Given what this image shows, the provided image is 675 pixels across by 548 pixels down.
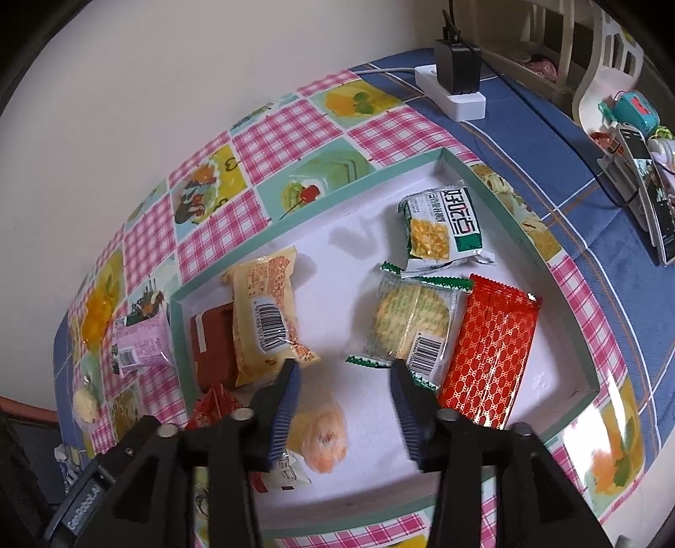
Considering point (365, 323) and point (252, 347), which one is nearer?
point (252, 347)

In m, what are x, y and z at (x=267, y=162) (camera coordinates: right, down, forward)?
(-0.090, -0.163, 0.275)

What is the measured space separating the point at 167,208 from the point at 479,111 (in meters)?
0.44

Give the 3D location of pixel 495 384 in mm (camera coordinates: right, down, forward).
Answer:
(101, 57, 142)

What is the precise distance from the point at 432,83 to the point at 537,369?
0.33 m

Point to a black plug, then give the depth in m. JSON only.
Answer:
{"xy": [456, 88], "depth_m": 0.197}

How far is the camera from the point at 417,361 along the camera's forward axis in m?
0.15

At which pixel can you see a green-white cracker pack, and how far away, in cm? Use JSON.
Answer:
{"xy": [444, 224], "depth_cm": 16.5}

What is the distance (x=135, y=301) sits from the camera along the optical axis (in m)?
0.28

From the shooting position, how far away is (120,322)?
0.800 ft

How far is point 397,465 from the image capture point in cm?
15.2

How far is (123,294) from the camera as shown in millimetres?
292

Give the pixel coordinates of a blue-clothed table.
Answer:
(590, 176)

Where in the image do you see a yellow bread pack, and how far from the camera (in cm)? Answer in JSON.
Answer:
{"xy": [270, 312], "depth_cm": 16.6}

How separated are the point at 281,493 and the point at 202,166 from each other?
1.345ft

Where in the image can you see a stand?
[622,178]

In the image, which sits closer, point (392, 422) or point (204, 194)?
point (392, 422)

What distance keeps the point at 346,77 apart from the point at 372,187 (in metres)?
0.27

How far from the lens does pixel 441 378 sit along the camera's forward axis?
0.507ft

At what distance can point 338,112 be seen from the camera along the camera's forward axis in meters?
0.28

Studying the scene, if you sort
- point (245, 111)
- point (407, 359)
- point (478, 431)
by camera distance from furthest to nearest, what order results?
point (245, 111) > point (407, 359) > point (478, 431)

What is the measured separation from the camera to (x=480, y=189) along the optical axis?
0.563 feet

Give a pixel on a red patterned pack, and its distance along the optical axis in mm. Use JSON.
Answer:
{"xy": [489, 358], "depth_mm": 148}
